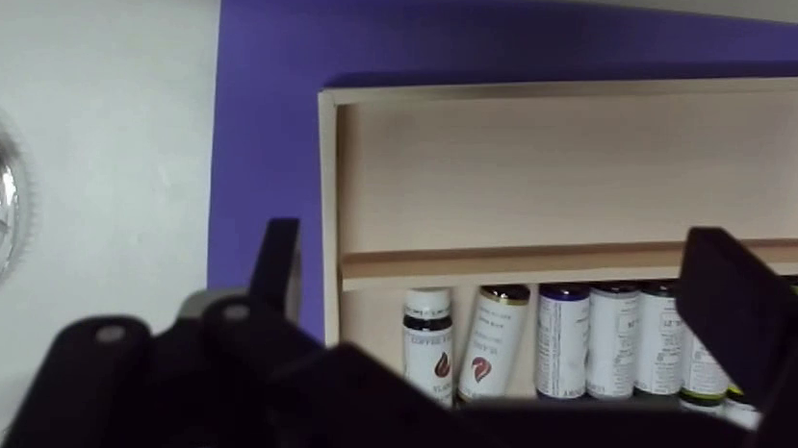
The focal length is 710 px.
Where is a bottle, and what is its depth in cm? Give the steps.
Position in the image: (428, 302)
Edge pixels: (403, 347), (451, 347)
Size in pixels = 451 − 403 = 48 px
Actual size ≈ 2.3 cm
Distance = focal length × actual size / size in pixels = 710 × 2.3 / 48 = 34.0 cm
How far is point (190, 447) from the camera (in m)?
0.116
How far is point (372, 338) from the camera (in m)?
0.352
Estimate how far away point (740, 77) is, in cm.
34.4
